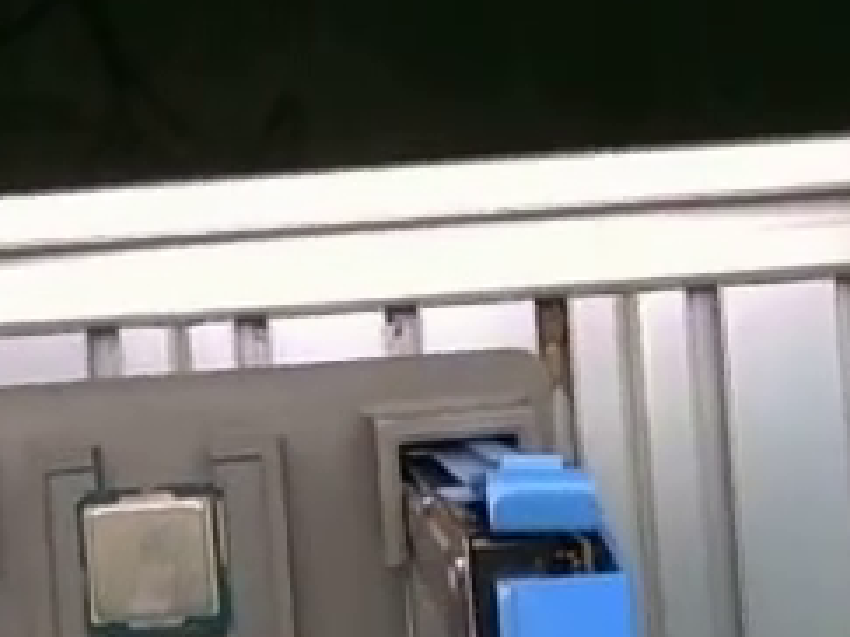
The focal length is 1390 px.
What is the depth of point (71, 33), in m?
1.222
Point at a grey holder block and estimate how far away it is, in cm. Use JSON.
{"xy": [250, 460], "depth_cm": 35.1}
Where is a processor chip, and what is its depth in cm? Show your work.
Pixel: (148, 540)
Edge pixels: (149, 493), (158, 632)
Span in pixels = √((158 − 149)² + (632 − 493)²) = 139 px
Actual span ≈ 3.5 cm
Distance from the camera = focal length × actual span ÷ span in pixels = 1390 × 3.5 ÷ 139 = 35.0 cm
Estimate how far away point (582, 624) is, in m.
0.207
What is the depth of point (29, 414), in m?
0.361
